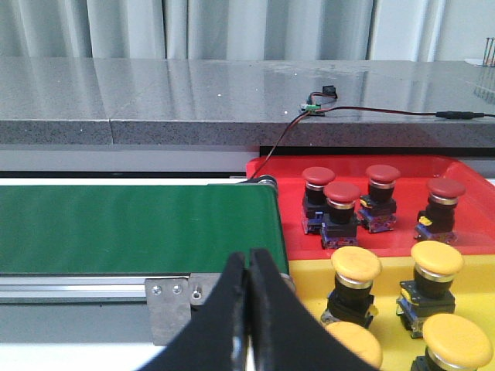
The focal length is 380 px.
- the move from the red tray at (x=475, y=210) to the yellow button at (x=354, y=263) in camera left/right, up/down, forward/back?
A. left by 220 millimetres, up by 21 millimetres, back by 217 millimetres
B. left by 220 millimetres, down by 21 millimetres, back by 217 millimetres
C. right by 220 millimetres, up by 21 millimetres, back by 217 millimetres
D. right by 220 millimetres, down by 21 millimetres, back by 217 millimetres
- B
- In the picture, is the red tray at (x=475, y=210) further left or further right than the yellow cap at (x=353, y=336)?
A. right
B. left
- A
- quick one: does the red tray at (x=475, y=210) move right or left to get to the red button at (x=319, y=175)?
A. left
B. right
- A
- Tell me whether the red tray at (x=475, y=210) has to head closer to the camera or farther from the camera to reach the yellow cap at (x=353, y=336).
A. closer
B. farther
- A
- In the picture, does the path from the red button at (x=319, y=175) to the yellow button at (x=354, y=263) go down or up?
A. up
B. down
- B
- Depth relative to the camera, the yellow cap at (x=353, y=336) vs the red button at (x=319, y=175): closer or farther?
A. closer
B. farther
- A
- Is the yellow button at (x=354, y=263) narrow enough to go between the gripper's fingers at their full opening of 88 millimetres?
A. No
B. Yes
- B
- Going by the picture alone, is the yellow cap at (x=353, y=336) up or down from the yellow button at (x=354, y=263)? Select one.
A. down
B. up
- A
